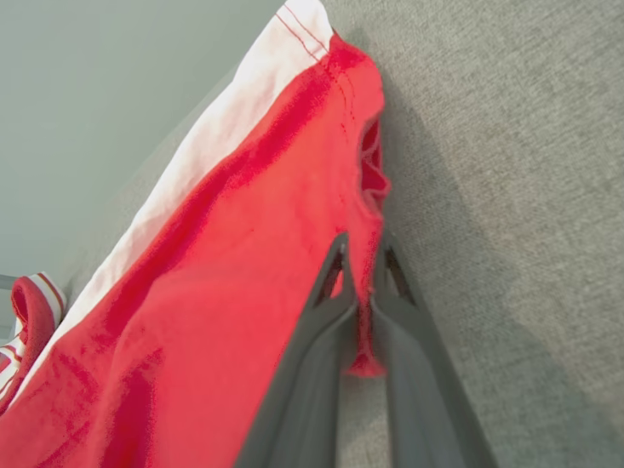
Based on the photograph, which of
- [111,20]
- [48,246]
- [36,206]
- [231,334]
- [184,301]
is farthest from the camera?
[48,246]

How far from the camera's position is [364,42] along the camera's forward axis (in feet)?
0.555

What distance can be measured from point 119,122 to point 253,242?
57.5 centimetres

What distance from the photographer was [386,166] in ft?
0.455

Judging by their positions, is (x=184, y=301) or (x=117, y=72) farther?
(x=117, y=72)

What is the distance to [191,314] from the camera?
0.568 ft

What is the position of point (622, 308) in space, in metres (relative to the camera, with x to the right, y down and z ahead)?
(0.064, 0.016, 0.082)

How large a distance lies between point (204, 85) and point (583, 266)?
60.2 cm

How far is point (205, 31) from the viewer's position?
0.535 metres

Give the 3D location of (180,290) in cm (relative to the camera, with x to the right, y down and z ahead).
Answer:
(-5.3, 2.3, 17.9)

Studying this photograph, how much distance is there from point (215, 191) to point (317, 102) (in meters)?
0.060

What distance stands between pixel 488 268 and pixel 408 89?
0.231ft

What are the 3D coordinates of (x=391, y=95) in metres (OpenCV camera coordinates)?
(0.029, -0.050, 0.147)

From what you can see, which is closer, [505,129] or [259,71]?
[505,129]

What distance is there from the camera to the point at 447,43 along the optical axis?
134 millimetres

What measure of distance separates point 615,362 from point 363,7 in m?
0.165

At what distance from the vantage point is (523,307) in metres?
0.097

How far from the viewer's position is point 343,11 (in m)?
0.191

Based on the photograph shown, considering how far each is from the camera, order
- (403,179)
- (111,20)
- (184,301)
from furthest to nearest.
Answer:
1. (111,20)
2. (184,301)
3. (403,179)

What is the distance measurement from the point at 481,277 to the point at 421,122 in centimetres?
5.5

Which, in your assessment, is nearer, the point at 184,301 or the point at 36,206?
the point at 184,301

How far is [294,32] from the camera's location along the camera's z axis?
0.538 feet

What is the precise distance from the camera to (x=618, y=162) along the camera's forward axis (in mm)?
88
